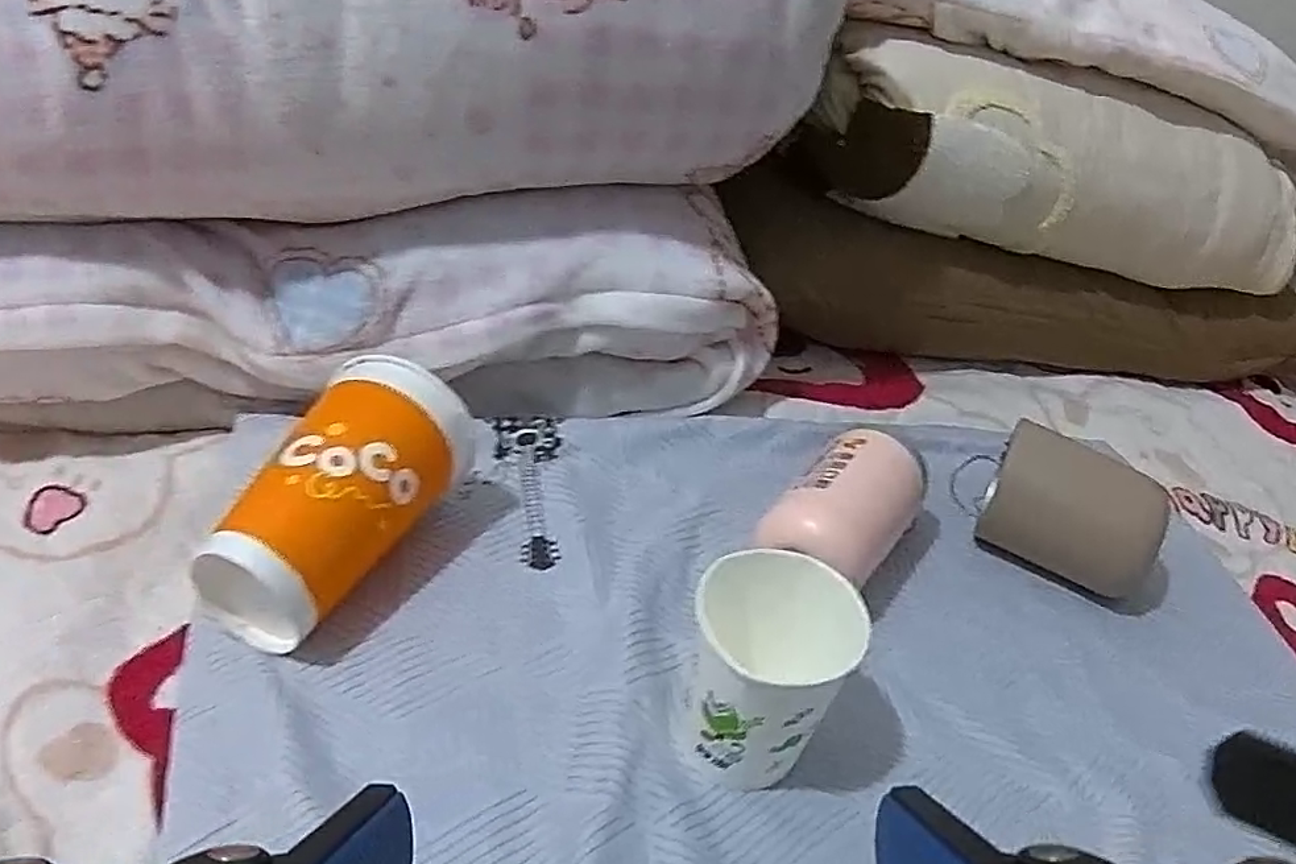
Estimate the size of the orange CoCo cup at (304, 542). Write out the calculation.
Actual size: about 14.8 cm
Edge pixels: (232, 632), (437, 377)
Size in the image = sqrt((437 - 232)^2 + (632 - 377)^2) = 327 px
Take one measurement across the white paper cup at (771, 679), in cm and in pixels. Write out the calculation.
Actual size: about 9.5 cm
Edge pixels: (755, 787), (792, 552)
Size in the image = sqrt((792 - 755)^2 + (787 - 552)^2) = 238 px
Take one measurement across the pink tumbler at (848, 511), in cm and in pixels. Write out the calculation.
Actual size: about 5.7 cm
Edge pixels: (805, 474), (891, 548)
Size in the image = sqrt((891 - 805)^2 + (548 - 474)^2) = 113 px
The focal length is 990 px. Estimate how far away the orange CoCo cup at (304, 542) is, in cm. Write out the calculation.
Distance from the camera = focal length * actual size / size in the image = 990 * 14.8 / 327 = 44.8 cm
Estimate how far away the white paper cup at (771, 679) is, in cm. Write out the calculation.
Distance from the camera = focal length * actual size / size in the image = 990 * 9.5 / 238 = 39.5 cm
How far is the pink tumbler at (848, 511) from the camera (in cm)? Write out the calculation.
Distance from the camera = focal length * actual size / size in the image = 990 * 5.7 / 113 = 49.9 cm
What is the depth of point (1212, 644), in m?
0.508
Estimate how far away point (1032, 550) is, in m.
0.516
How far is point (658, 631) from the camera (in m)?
0.449
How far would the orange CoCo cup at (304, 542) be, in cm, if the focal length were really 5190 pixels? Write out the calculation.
Distance from the camera = focal length * actual size / size in the image = 5190 * 14.8 / 327 = 234.9 cm
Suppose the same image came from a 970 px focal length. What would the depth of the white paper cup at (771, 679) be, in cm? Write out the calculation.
Distance from the camera = focal length * actual size / size in the image = 970 * 9.5 / 238 = 38.7 cm
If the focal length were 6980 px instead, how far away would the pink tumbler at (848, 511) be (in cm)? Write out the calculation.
Distance from the camera = focal length * actual size / size in the image = 6980 * 5.7 / 113 = 352.1 cm
